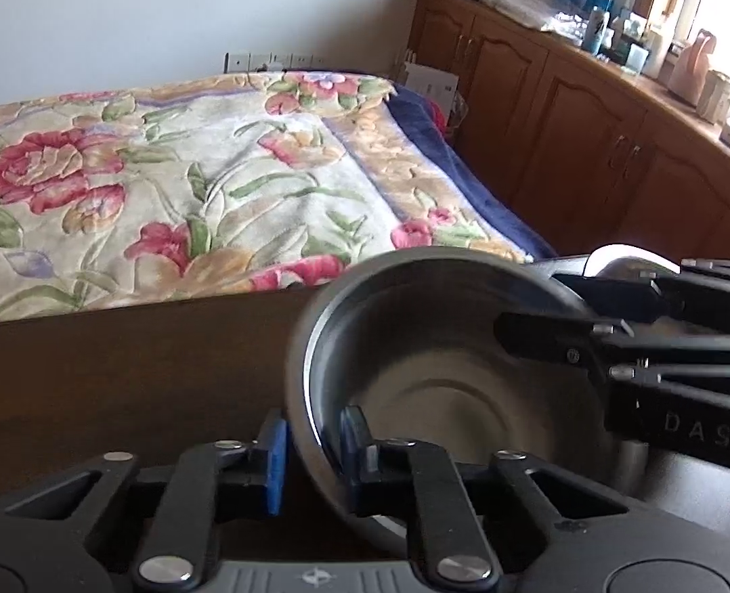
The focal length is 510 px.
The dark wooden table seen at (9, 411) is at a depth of 16.2 centimeters.
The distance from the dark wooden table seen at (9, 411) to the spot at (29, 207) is 64.0 centimeters.
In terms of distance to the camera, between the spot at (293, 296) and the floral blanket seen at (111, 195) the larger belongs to the floral blanket seen at (111, 195).
